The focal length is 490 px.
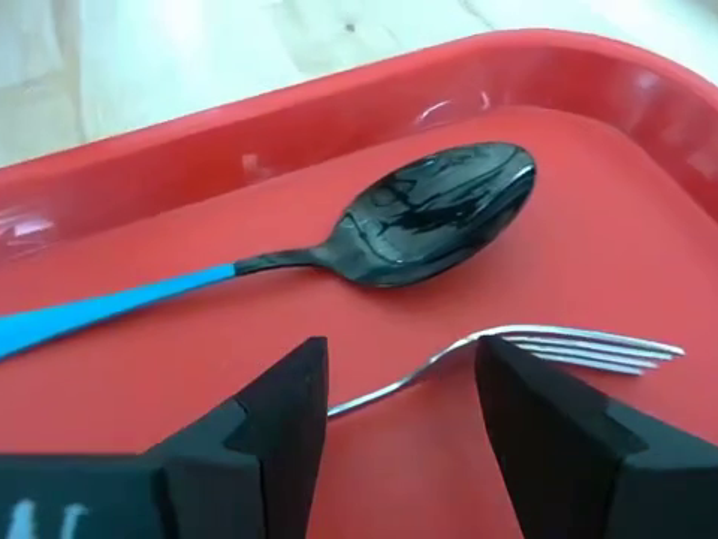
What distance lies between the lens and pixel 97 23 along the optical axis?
0.228m

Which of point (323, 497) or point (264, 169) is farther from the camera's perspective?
point (264, 169)

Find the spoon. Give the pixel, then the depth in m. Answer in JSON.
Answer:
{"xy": [434, 217], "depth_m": 0.141}

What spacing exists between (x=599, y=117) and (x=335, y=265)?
0.119m

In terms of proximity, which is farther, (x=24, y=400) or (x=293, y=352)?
(x=24, y=400)

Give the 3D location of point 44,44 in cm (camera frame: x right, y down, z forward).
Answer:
(-14.6, -10.4, 22.0)

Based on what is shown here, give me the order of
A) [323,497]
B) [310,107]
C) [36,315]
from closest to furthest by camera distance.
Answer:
[323,497] → [36,315] → [310,107]

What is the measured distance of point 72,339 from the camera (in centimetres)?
14.1

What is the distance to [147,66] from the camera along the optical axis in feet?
0.689

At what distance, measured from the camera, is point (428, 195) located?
144 millimetres

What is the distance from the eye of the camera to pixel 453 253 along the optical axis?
13.9cm

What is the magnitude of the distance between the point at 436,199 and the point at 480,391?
0.062 metres

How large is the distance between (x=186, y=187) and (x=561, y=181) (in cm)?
13.1

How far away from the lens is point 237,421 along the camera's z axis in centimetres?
6.5

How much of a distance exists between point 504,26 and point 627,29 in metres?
0.055

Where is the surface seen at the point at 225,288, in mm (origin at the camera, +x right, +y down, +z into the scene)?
(-42, 6, 150)

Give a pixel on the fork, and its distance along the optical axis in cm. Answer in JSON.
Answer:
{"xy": [564, 343], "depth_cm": 13.3}

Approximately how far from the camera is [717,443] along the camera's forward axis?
124 millimetres

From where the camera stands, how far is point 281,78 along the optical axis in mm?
203
